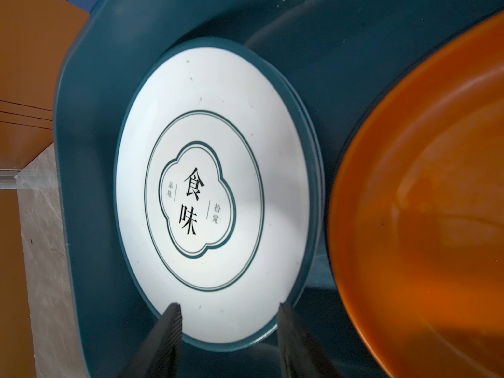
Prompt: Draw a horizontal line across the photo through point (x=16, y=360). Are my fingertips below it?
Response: no

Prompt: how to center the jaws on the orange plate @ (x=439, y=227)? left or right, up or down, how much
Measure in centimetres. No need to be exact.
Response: right by 9 / up by 3

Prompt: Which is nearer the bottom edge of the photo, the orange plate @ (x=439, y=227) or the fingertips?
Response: the fingertips

